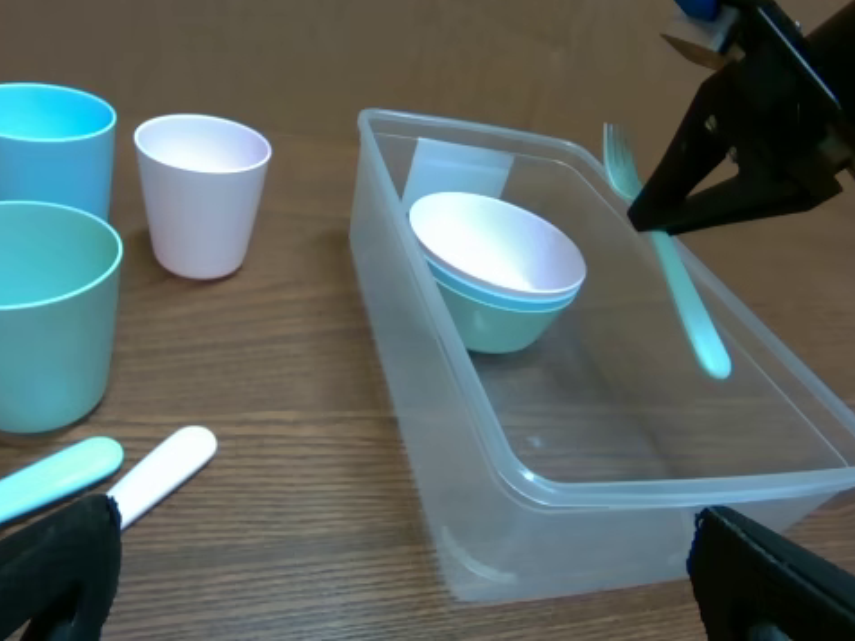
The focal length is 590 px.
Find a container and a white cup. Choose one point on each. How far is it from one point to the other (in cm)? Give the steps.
Container: pixel (581, 437), depth ≈ 35.1 cm
White cup: pixel (202, 155), depth ≈ 37.1 cm
Difference in the image plane ≈ 29.4 cm
Depth difference = 37.1 − 35.1 = 2.0 cm
Straight-line distance = √(difference in the image plane² + depth difference²) = √(29.4² + 2.0²) = 29.5 cm
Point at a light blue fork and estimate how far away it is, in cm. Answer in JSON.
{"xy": [705, 338], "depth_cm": 30.1}
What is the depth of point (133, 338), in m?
0.323
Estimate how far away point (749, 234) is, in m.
0.695
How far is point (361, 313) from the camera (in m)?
0.392
